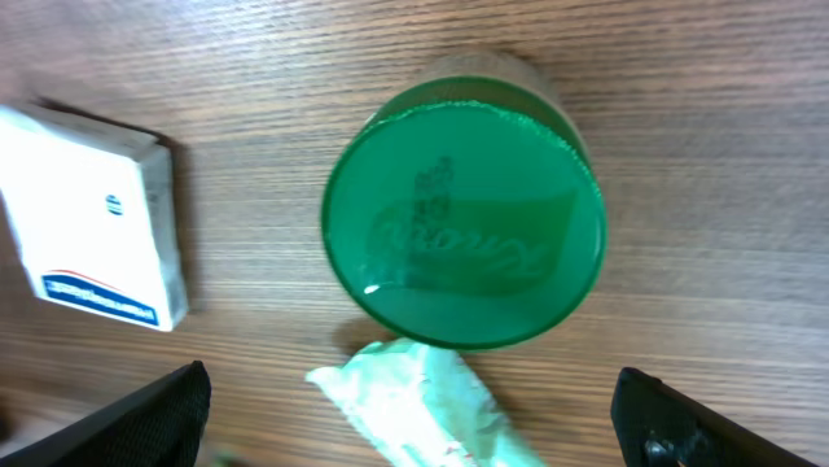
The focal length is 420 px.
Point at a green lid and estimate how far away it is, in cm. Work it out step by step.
Pixel: (464, 225)
Edge pixels: (333, 265), (589, 168)
Size in pixels = √((589 − 333)² + (265 − 168)²) = 274 px
Real size ≈ 6.2 cm
Distance = focal length × real size / size in pixels = 420 × 6.2 / 274 = 9.5 cm
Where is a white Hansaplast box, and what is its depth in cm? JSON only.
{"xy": [84, 167], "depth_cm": 18.4}
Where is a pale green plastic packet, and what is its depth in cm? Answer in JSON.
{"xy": [416, 401], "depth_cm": 19.6}
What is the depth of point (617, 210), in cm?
16.9
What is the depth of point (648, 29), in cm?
13.7
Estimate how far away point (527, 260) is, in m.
0.094
